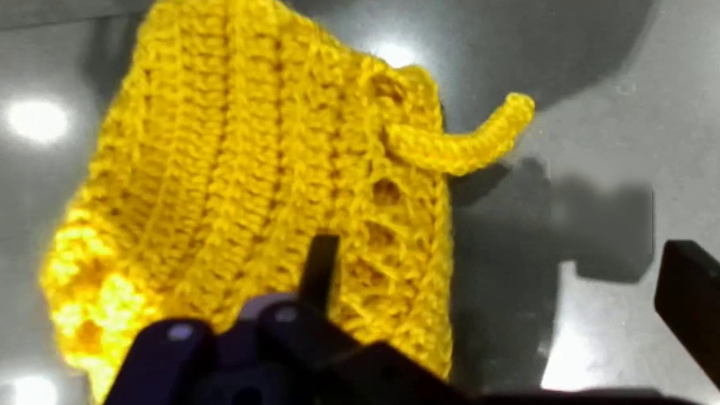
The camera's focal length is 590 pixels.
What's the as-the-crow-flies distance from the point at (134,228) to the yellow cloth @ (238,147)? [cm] Around 4.5 centimeters.
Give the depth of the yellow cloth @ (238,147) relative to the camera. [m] 0.209 meters from the camera.
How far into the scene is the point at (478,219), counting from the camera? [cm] Roughly 24.6 centimeters.
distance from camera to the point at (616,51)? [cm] Approximately 24.0 centimeters.
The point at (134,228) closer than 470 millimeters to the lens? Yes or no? yes
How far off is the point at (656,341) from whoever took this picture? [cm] Roughly 23.3 centimeters.
